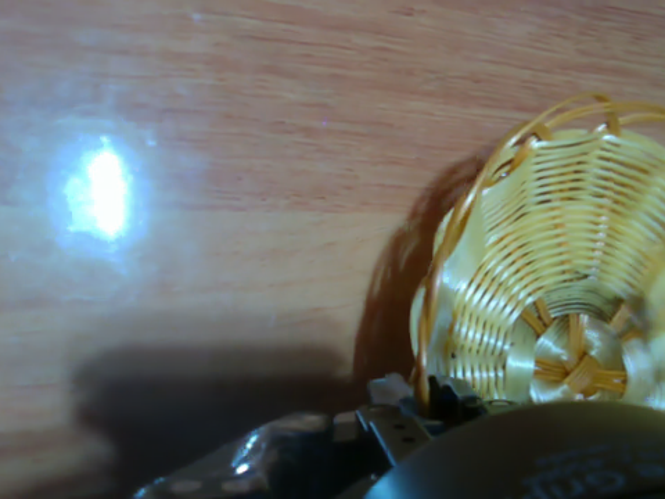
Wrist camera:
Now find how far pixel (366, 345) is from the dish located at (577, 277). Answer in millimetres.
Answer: 85 mm
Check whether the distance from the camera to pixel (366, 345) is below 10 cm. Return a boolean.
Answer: false
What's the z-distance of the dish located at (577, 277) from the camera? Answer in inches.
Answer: 10 in
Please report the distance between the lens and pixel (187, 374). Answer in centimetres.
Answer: 22 cm
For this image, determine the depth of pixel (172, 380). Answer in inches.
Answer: 9 in
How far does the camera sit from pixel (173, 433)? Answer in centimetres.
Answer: 22 cm
